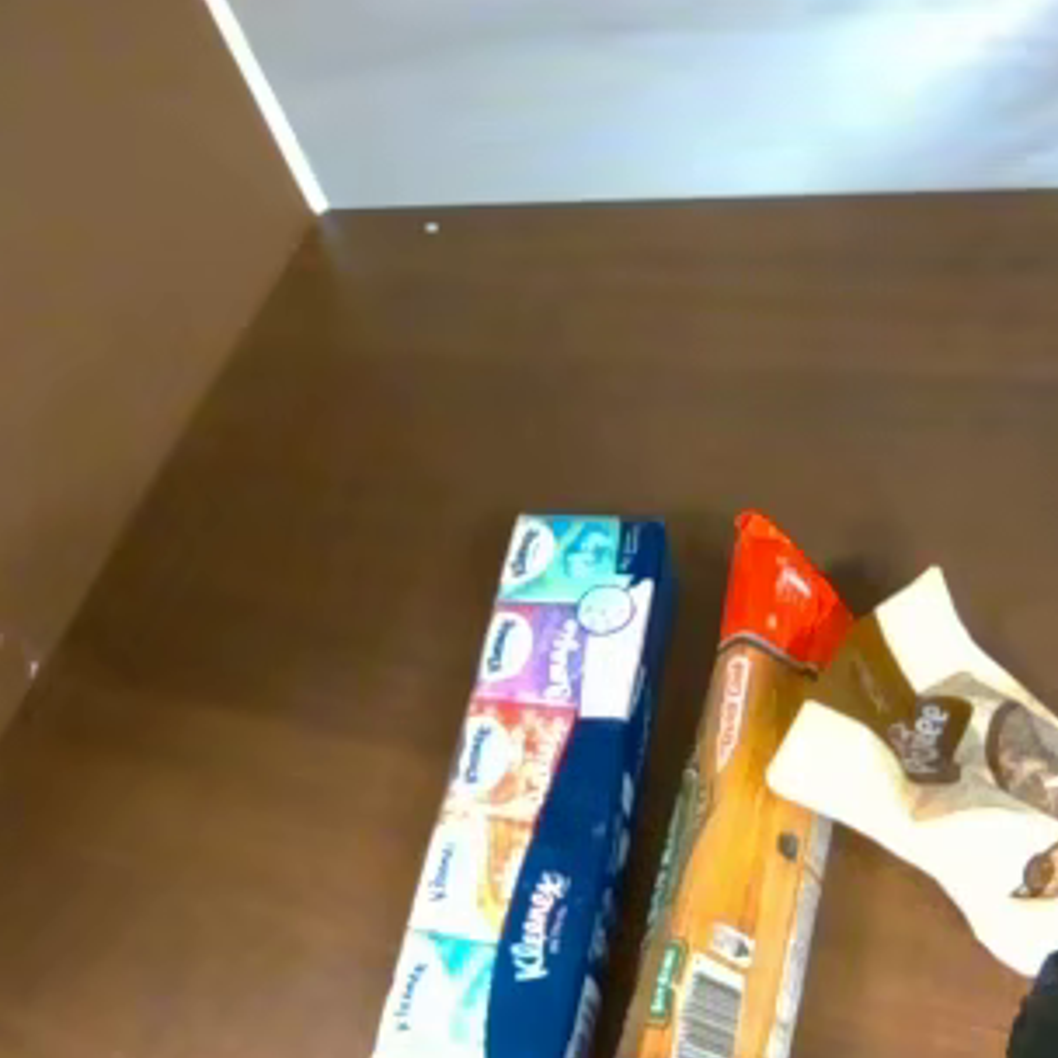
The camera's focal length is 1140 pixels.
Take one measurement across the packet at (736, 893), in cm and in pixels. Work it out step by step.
Physical span: about 6.4 cm
Edges: (658, 875), (813, 912)
Span in pixels = sqrt((813 - 658)^2 + (912 - 875)^2) = 159 px
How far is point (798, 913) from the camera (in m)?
0.440
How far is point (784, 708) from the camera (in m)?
0.461
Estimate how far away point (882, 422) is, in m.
0.595
